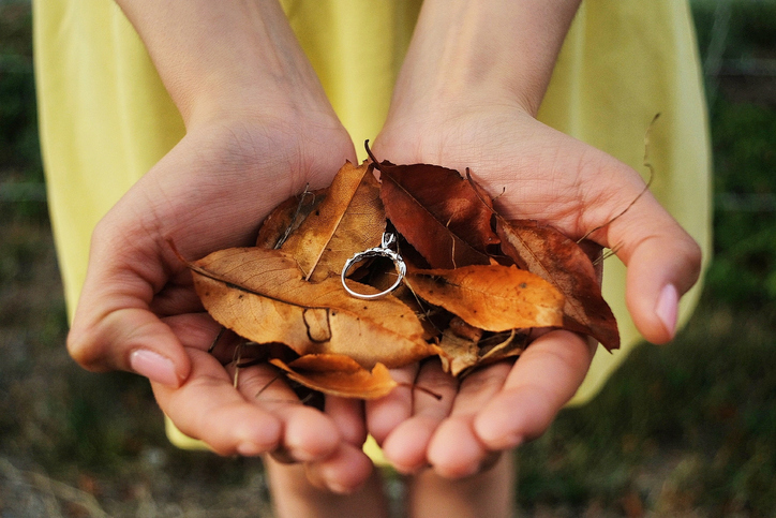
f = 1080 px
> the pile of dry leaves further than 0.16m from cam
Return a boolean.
True
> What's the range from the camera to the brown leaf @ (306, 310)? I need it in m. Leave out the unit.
0.327
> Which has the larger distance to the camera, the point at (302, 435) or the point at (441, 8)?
point at (441, 8)
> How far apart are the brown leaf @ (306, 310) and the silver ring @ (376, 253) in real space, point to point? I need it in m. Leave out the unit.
0.038
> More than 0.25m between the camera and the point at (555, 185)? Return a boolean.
True
